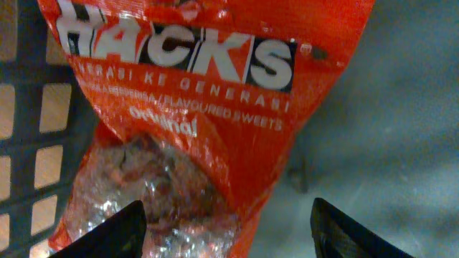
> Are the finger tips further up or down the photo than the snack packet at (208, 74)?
down
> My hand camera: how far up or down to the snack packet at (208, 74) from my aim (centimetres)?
5.4 cm up
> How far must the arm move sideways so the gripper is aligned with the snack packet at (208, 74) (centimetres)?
0.6 cm to the left
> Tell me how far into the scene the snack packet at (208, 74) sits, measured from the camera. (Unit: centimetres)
7.9 cm
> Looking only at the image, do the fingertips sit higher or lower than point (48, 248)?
higher
